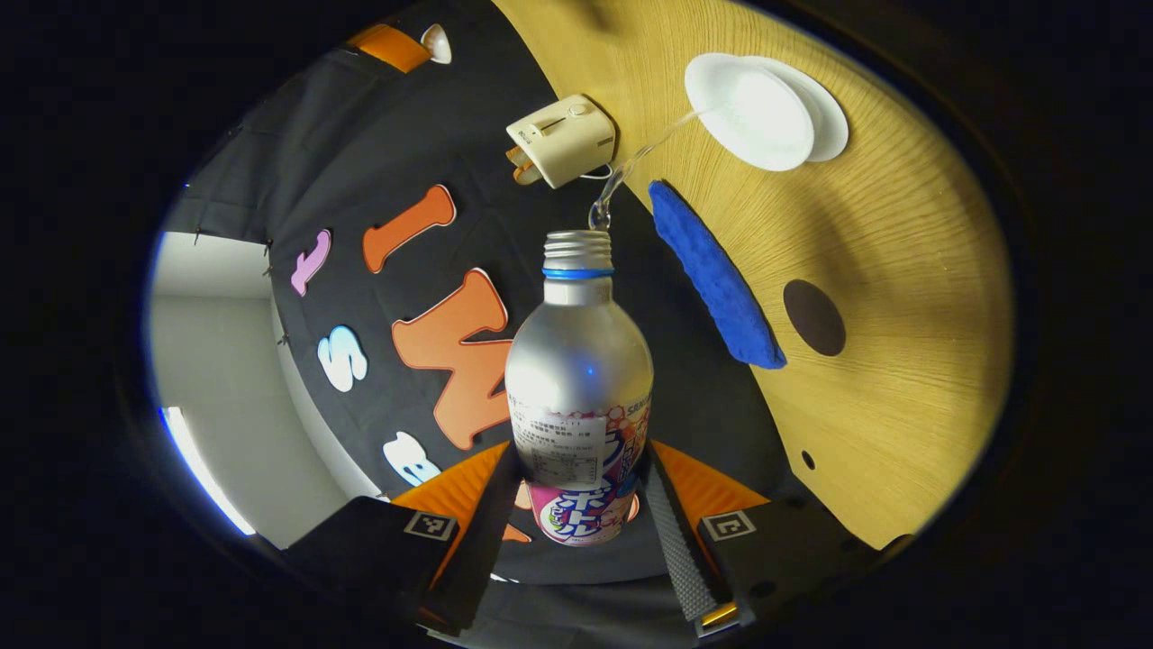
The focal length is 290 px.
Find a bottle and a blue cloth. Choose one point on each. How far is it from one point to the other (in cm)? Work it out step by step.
Bottle: at (578, 370), depth ≈ 9.6 cm
Blue cloth: at (718, 282), depth ≈ 39.0 cm
Offset across the image ≈ 23.3 cm
Depth offset = 39.0 - 9.6 = 29.4 cm
Total distance = sqrt(offset across the image^2 + depth offset^2) = sqrt(23.3^2 + 29.4^2) = 37.5 cm
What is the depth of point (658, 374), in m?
0.535
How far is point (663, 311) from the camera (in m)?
0.537
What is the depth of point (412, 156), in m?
0.493
